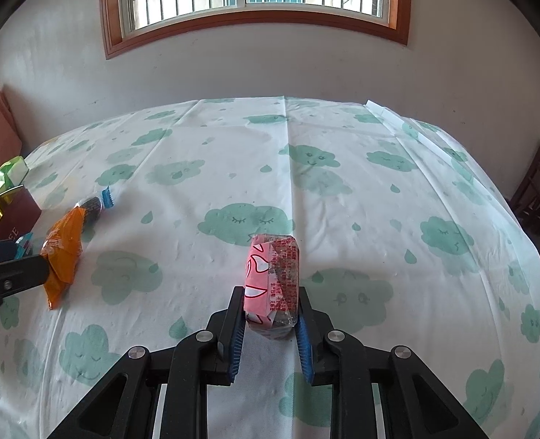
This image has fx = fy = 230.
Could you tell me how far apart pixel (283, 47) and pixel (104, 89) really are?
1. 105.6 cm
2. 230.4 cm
1
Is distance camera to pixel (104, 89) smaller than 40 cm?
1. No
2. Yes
1
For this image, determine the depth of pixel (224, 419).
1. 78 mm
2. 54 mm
1
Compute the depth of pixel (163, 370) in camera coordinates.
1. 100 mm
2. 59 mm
2
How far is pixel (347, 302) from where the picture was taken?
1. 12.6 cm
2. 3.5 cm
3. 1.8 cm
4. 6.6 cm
1
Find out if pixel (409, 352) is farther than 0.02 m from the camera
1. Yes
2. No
1
